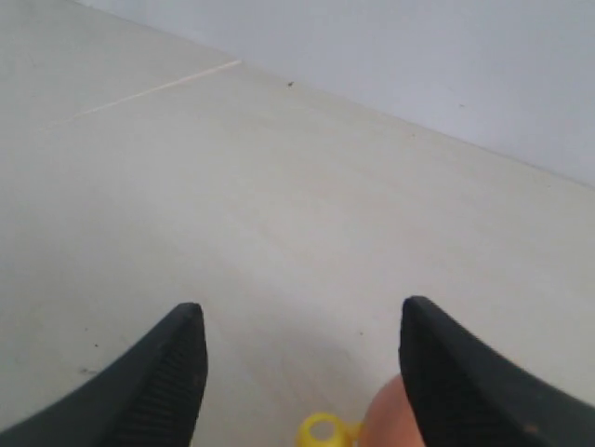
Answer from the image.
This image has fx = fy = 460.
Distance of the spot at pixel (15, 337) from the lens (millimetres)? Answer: About 275 millimetres.
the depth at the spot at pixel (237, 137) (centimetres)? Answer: About 46.1 centimetres from the camera.
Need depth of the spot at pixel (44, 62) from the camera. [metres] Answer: It's about 0.702 metres away.
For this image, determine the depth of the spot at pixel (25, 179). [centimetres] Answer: I'd say 42.4 centimetres.
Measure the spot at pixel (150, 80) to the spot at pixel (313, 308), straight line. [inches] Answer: They're about 17.8 inches apart.
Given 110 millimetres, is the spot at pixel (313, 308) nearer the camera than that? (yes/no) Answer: no
